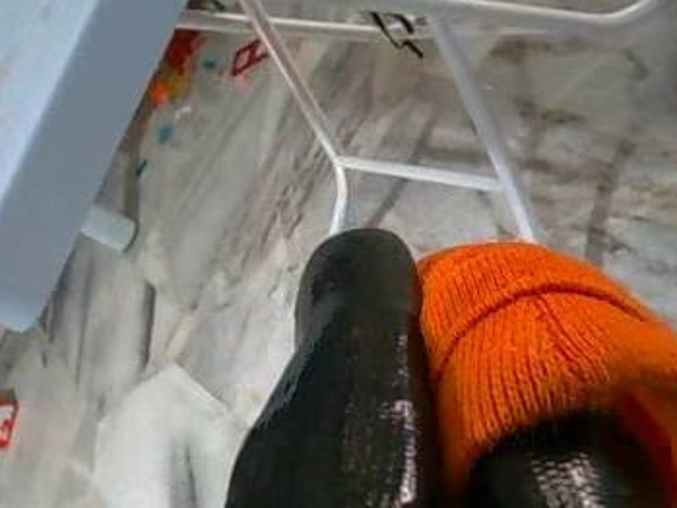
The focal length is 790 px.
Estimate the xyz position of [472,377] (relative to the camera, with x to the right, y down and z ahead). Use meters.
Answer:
(0.011, 0.010, 0.063)

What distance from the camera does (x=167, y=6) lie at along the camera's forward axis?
0.409 metres

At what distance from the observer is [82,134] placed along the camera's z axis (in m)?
0.396

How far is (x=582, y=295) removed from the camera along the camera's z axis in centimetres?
6.7

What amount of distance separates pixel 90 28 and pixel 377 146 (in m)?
0.943

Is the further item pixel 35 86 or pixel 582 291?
pixel 35 86

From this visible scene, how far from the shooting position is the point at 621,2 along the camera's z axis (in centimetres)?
105.4

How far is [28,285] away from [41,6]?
16.9cm

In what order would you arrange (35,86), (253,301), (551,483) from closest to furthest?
(551,483), (35,86), (253,301)

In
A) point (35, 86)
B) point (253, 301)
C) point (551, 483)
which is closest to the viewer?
point (551, 483)

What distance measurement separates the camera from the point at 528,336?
0.208ft

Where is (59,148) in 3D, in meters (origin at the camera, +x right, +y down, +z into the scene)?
(-0.137, -0.052, 0.392)

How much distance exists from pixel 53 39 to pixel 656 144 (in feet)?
2.477

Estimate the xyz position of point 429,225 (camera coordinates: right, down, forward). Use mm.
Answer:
(134, -42, 1160)

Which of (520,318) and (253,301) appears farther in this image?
(253,301)

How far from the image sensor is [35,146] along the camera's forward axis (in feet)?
1.267

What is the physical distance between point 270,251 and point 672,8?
0.761m

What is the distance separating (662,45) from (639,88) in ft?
0.204

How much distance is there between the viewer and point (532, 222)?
918 mm

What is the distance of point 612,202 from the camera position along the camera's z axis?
0.961 metres

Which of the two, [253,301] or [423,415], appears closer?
[423,415]

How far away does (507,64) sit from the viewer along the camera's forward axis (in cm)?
117.2
